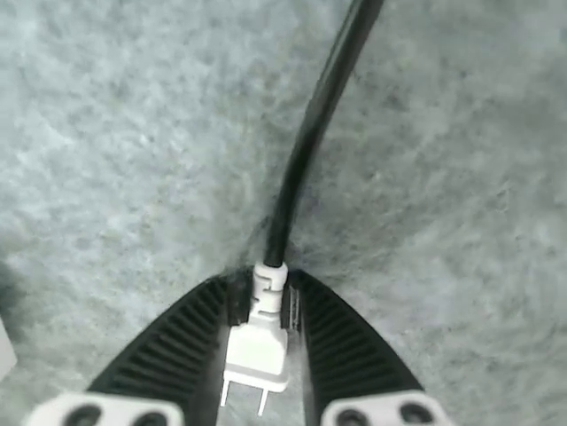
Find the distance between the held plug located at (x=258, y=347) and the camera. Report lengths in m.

0.123 metres

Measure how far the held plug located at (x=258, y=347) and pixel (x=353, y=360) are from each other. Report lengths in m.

0.042 metres

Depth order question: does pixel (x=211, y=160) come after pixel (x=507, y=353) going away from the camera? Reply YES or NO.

NO

